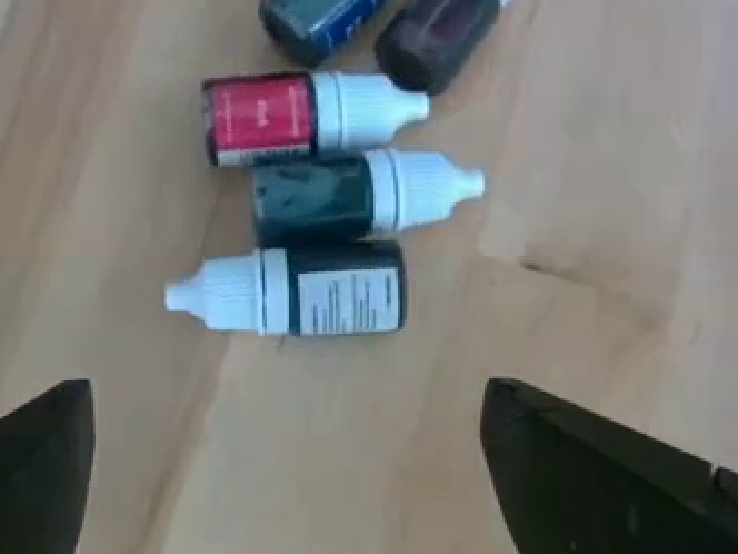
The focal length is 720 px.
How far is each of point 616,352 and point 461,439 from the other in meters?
0.04

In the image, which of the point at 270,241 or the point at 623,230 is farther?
the point at 623,230

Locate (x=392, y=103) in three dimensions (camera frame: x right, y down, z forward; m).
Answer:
(0.004, -0.037, 0.158)

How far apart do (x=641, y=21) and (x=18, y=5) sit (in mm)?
148

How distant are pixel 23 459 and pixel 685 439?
138mm

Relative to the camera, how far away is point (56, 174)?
156mm

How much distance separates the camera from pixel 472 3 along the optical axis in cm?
16.2

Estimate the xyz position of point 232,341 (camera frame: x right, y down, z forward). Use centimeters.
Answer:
(-3.0, 1.4, 15.4)

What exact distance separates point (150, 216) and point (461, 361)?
0.247ft

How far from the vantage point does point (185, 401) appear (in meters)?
0.15

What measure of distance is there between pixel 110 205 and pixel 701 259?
0.431ft

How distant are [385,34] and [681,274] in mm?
83

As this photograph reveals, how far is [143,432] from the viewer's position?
14.7 centimetres

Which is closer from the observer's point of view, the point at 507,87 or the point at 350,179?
the point at 350,179

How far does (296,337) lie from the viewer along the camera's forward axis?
0.513 feet

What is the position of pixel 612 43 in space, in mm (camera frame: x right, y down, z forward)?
(55, -54, 182)

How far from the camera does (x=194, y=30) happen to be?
16.9 centimetres

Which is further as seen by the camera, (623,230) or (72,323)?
(623,230)

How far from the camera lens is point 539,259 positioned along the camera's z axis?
0.551 feet

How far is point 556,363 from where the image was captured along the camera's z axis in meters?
0.16

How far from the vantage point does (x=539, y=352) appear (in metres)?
0.16
